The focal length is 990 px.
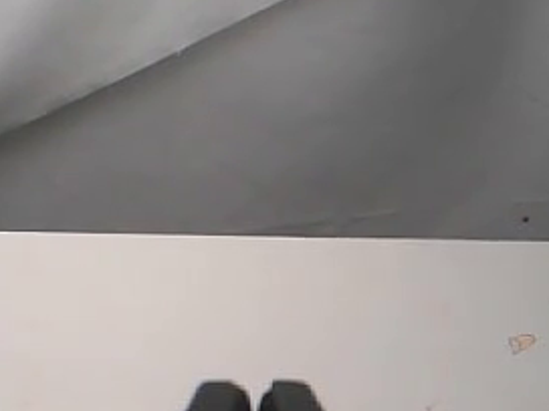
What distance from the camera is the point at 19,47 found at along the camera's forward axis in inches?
37.20

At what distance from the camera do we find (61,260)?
682mm

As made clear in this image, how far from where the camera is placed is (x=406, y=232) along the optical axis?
97.7 cm

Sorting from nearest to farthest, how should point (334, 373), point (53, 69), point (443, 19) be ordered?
point (334, 373) → point (443, 19) → point (53, 69)

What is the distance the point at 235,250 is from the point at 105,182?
14.16 inches

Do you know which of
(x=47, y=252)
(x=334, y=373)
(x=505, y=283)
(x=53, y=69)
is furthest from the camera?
(x=53, y=69)

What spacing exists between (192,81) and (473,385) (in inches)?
20.16

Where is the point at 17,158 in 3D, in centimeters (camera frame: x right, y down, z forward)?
(-26.3, -4.8, 100.9)

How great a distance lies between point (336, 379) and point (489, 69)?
1.493ft

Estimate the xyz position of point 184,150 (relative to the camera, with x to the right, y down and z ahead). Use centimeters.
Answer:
(-8.9, -5.5, 97.7)

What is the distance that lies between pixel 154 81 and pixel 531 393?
1.810ft

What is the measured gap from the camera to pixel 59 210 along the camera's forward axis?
3.373 ft

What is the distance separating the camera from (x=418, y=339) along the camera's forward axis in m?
0.557

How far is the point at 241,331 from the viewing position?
22.74 inches

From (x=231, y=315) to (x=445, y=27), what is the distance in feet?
1.329

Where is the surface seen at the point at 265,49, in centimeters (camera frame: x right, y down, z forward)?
(-0.9, -14.4, 92.0)

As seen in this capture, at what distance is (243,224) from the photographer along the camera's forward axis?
100.2 centimetres

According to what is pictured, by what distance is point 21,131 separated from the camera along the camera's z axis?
99.4 centimetres

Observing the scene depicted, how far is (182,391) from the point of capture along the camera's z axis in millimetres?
524

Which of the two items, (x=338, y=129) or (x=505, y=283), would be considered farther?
(x=338, y=129)

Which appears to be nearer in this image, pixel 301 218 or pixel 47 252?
pixel 47 252

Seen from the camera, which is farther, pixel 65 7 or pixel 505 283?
pixel 65 7

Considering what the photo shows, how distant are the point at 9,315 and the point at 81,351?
0.073 meters
